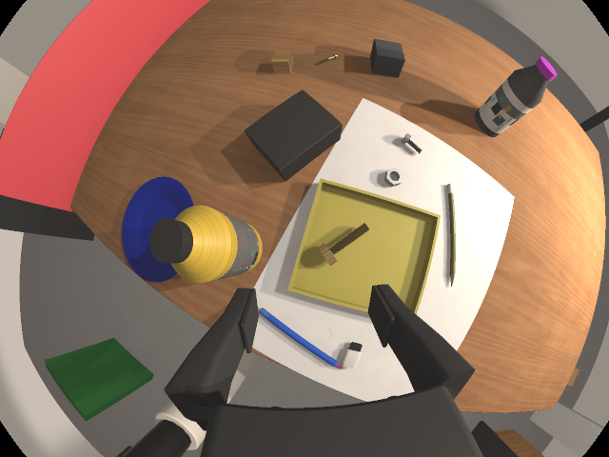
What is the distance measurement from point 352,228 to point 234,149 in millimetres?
183

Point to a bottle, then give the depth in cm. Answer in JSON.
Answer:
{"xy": [206, 245], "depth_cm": 14.9}

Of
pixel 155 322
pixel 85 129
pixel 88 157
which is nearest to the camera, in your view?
pixel 85 129

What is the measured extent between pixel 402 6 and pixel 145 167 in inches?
25.13

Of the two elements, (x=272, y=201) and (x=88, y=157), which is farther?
(x=88, y=157)

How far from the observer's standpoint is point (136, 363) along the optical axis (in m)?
1.146

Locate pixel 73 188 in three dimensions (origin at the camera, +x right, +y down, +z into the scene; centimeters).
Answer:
(-50.9, -8.7, 30.0)

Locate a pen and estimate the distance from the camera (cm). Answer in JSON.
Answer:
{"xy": [299, 339], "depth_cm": 23.5}

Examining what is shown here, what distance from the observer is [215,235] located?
0.513ft

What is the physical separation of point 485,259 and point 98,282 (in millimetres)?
2285

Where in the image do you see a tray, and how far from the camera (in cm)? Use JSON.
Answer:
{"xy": [369, 256], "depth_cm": 24.5}

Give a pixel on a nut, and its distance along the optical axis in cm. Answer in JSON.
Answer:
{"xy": [396, 174], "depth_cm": 25.2}

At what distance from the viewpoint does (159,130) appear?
0.965ft

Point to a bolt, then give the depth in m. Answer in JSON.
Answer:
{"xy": [347, 240], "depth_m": 0.233}

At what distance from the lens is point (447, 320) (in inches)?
9.07

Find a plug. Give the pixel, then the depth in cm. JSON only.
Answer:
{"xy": [351, 355], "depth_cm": 22.8}

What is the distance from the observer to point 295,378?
1.110 meters

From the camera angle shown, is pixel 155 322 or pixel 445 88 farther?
pixel 155 322

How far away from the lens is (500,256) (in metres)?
0.232

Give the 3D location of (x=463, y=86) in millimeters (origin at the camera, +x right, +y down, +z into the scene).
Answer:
(278, -248, 265)

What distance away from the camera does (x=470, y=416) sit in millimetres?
944

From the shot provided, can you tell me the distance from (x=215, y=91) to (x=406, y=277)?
384 millimetres

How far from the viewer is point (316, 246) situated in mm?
251
